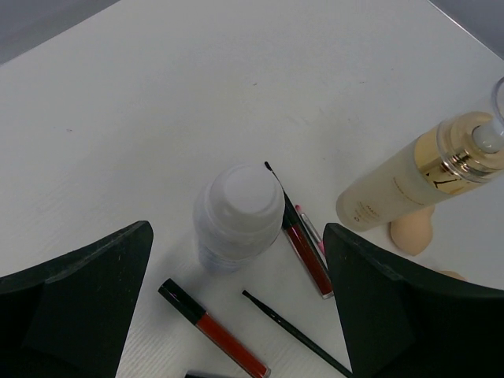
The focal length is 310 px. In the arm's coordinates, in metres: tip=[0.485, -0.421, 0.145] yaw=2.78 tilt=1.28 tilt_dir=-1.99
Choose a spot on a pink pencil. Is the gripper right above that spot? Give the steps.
Pink pencil: pixel (313, 228)
Where the gripper would land: (237, 228)
Error right in the picture ≈ 0.081 m
Error up in the picture ≈ 0.034 m
Picture right, in the arm's axes = (cos(yaw), sin(yaw)) = (cos(2.78), sin(2.78)) = (-0.935, 0.354)
Picture up, in the arm's axes = (-sin(yaw), cos(yaw)) = (-0.354, -0.935)
Move = error right × picture right + error up × picture up = 0.081 × (-0.935, 0.354) + 0.034 × (-0.354, -0.935) = (-0.088, -0.003) m
Target = tip + move = (0.485, -0.421) + (-0.088, -0.003) = (0.397, -0.424) m
Distance to move = √((-0.088)² + (-0.003)²) = 0.088 m
Lined up (within 0.02 m)? 0.088 ≥ 0.02, so no
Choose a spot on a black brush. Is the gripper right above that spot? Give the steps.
Black brush: pixel (295, 332)
Where the gripper would land: (237, 228)
Error right in the picture ≈ 0.063 m
Error up in the picture ≈ -0.050 m
Picture right, in the arm's axes = (cos(yaw), sin(yaw)) = (cos(2.78), sin(2.78)) = (-0.935, 0.354)
Picture up, in the arm's axes = (-sin(yaw), cos(yaw)) = (-0.354, -0.935)
Move = error right × picture right + error up × picture up = 0.063 × (-0.935, 0.354) + (-0.050) × (-0.354, -0.935) = (-0.041, 0.069) m
Target = tip + move = (0.485, -0.421) + (-0.041, 0.069) = (0.444, -0.352) m
Distance to move = √((-0.041)² + 0.069²) = 0.080 m
Lined up (within 0.02 m)? 0.080 ≥ 0.02, so no
